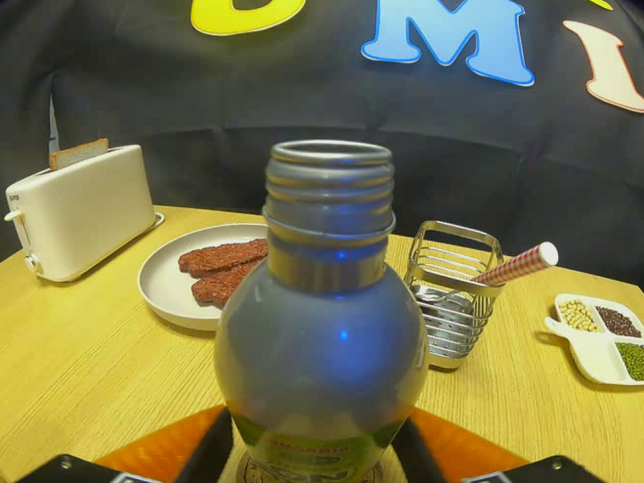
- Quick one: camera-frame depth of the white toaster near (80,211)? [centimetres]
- About 33.9 centimetres
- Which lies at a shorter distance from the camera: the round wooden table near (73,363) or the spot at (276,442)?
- The spot at (276,442)
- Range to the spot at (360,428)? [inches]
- About 2.8 inches
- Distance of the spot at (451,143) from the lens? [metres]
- About 0.481 metres
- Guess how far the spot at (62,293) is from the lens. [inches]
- About 12.6 inches
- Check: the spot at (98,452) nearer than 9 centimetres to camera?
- Nope
